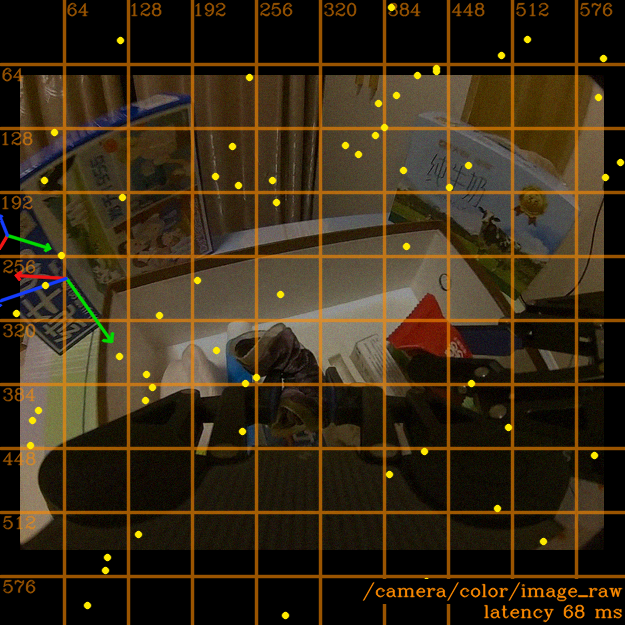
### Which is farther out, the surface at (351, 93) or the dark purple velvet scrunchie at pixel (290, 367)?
the surface at (351, 93)

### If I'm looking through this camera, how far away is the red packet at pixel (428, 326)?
approximately 14.5 cm

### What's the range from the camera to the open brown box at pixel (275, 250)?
approximately 22.6 cm

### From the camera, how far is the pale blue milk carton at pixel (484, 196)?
approximately 30.4 cm

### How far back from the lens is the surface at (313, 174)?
approximately 120.8 cm

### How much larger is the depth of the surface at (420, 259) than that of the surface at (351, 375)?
approximately 6.0 cm

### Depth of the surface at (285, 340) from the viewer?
approximately 13.9 cm

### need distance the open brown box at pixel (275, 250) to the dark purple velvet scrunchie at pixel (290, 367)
approximately 11.9 cm

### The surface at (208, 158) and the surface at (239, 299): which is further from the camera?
the surface at (208, 158)

